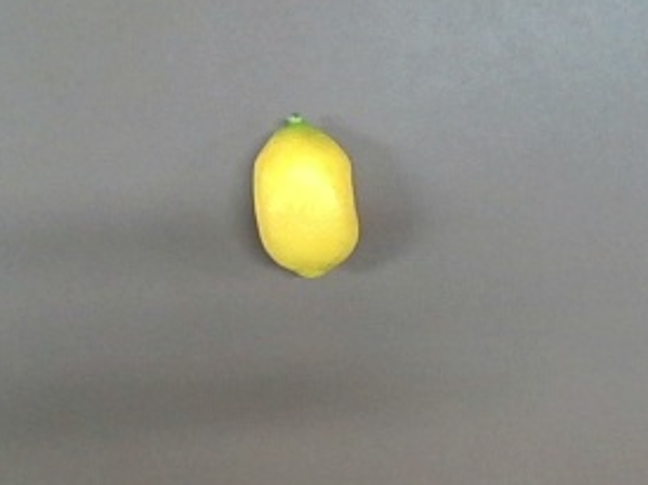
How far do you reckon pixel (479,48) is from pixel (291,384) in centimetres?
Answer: 23.9
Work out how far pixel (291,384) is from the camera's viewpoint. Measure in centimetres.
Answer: 58.8
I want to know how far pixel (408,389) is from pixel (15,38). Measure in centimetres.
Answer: 31.7
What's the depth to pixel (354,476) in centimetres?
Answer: 59.3
